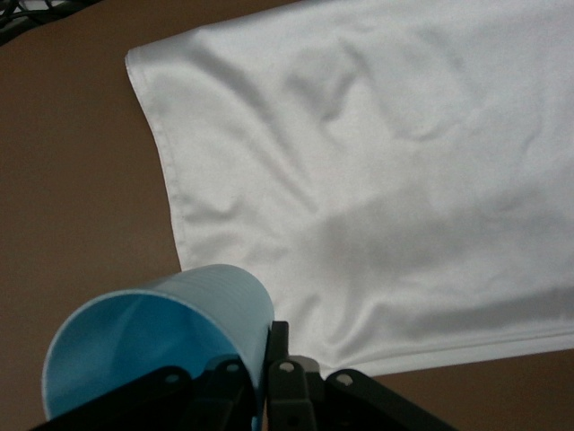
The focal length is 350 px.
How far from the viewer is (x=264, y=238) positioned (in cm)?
33.1

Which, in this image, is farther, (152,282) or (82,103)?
(82,103)

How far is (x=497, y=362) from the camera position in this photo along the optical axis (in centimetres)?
31.9

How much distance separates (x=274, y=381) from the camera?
4.35 inches

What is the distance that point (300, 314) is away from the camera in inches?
12.87

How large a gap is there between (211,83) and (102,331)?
0.250 m

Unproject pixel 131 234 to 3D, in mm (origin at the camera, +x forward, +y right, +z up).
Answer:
(347, -159, -15)

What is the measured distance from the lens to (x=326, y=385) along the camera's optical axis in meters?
0.111

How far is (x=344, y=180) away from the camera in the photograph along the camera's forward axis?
12.68 inches

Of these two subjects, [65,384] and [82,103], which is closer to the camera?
[65,384]

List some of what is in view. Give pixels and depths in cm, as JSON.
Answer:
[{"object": "small round bright-blue plastic cup", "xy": [153, 337], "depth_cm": 17.4}]

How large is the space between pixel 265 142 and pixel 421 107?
0.146 meters

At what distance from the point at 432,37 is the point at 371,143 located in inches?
4.25

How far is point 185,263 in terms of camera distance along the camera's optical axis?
0.341 metres

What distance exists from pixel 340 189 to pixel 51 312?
0.323 m

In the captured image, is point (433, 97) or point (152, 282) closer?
point (152, 282)

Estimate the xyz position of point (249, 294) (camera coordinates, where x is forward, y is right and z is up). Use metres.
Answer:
(0.165, -0.019, -0.036)

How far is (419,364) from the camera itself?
1.048 feet
